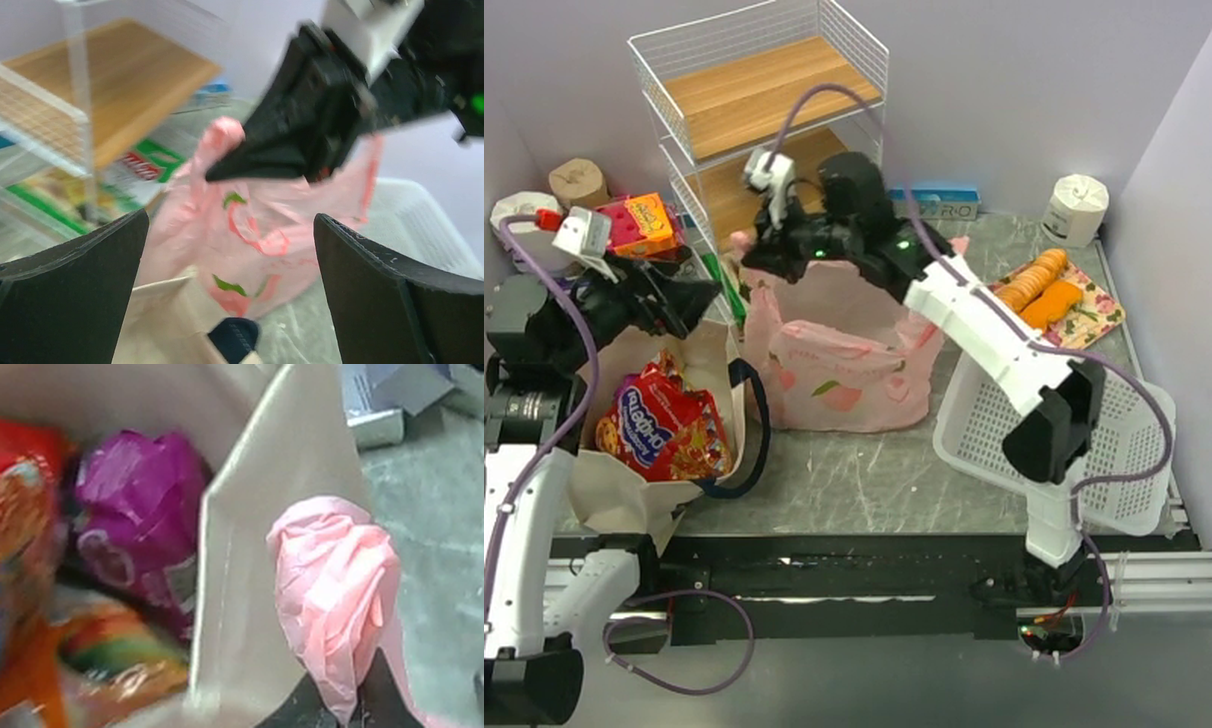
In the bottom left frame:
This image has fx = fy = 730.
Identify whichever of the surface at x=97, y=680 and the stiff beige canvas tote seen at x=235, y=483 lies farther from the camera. the surface at x=97, y=680
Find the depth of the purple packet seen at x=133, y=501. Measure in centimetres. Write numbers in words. forty centimetres
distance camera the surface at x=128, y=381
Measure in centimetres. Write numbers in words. forty-one centimetres
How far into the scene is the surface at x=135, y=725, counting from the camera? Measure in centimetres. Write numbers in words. twenty-four centimetres
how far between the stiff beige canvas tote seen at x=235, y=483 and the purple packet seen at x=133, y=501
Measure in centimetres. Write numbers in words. fifteen centimetres
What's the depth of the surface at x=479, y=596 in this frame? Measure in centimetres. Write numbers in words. forty-eight centimetres
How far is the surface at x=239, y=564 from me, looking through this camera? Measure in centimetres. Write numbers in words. twenty-six centimetres
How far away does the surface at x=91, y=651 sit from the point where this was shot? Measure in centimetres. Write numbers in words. forty centimetres
